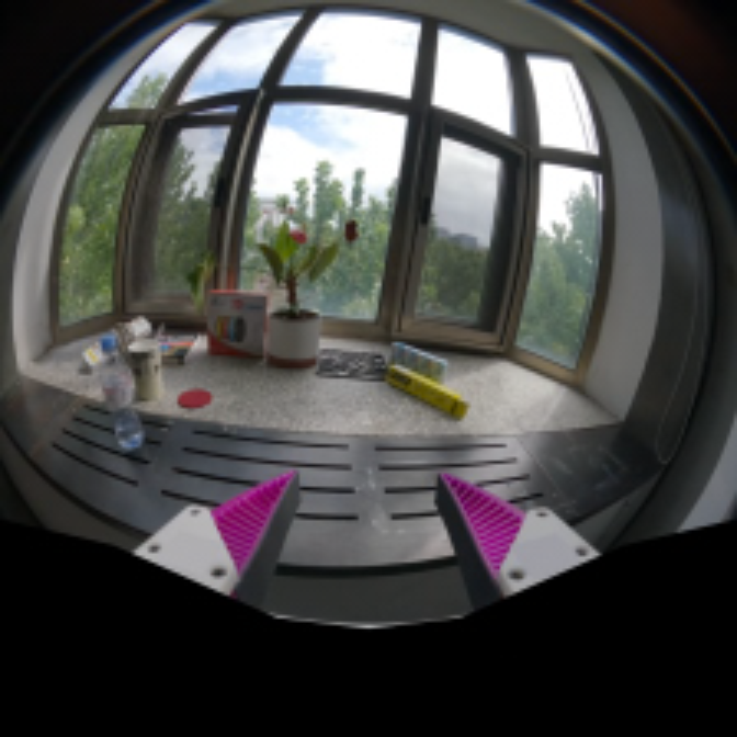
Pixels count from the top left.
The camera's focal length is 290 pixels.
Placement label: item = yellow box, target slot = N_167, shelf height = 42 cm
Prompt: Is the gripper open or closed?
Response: The gripper is open.

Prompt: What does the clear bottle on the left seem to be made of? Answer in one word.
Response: Plastic

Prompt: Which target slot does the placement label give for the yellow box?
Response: The label gives target slot N_167.

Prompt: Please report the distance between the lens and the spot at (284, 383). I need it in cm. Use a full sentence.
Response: From the lens, the spot at (284, 383) is about 76.3 cm away.

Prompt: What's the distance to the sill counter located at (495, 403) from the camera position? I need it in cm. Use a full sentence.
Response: The distance from the camera to the sill counter located at (495, 403) is 83.1 cm.

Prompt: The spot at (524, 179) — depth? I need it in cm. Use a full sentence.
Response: Looking through the camera, the spot at (524, 179) is about 98.0 cm away.

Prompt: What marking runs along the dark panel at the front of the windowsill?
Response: Rows of long, narrow slots

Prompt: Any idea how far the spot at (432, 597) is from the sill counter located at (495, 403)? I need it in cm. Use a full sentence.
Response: The distance from the spot at (432, 597) to the sill counter located at (495, 403) is 76.5 cm.

